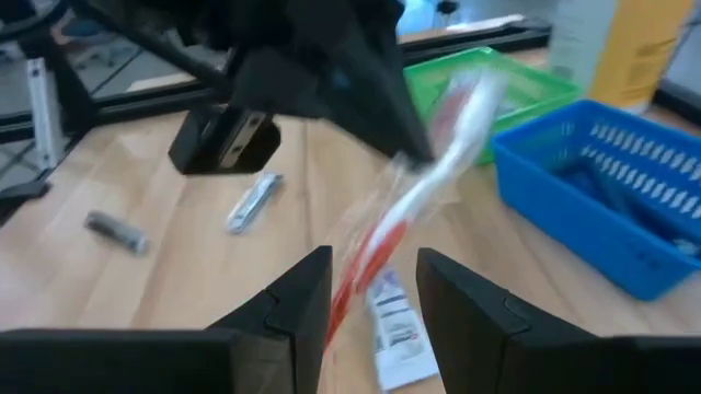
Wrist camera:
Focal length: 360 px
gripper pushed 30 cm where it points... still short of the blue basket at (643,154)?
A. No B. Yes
A
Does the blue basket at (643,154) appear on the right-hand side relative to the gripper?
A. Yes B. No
A
